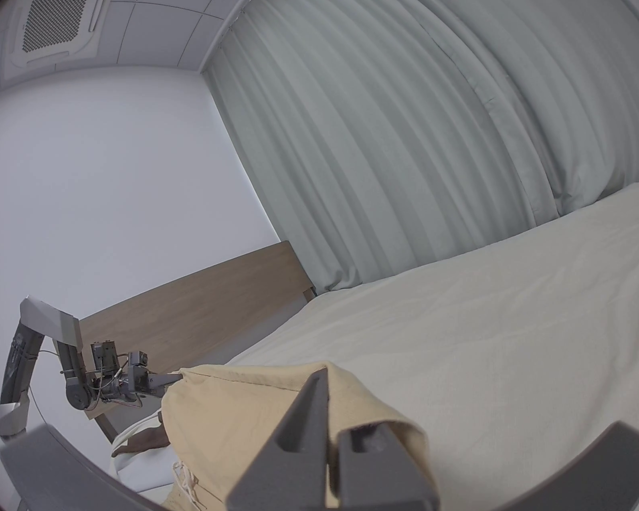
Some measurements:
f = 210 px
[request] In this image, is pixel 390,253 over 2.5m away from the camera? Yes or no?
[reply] no
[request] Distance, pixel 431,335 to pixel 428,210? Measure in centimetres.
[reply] 70.0
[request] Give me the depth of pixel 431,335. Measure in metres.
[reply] 0.419
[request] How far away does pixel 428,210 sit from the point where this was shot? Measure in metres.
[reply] 0.922
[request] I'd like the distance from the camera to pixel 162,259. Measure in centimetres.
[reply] 99.7
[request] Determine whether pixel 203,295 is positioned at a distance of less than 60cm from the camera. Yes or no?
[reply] no
